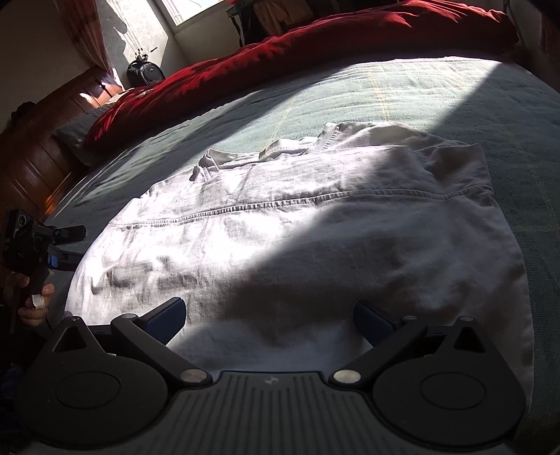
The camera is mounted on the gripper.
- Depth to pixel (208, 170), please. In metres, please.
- The camera is 0.338 m from pixel (208, 170).
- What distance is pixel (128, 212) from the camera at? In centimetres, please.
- About 33.9 cm.
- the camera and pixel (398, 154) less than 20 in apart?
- yes
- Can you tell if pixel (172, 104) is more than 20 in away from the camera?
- yes
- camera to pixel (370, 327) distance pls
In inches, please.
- The camera is 4.2 in from pixel (370, 327).
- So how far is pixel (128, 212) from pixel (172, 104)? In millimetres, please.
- Just about 596 mm.
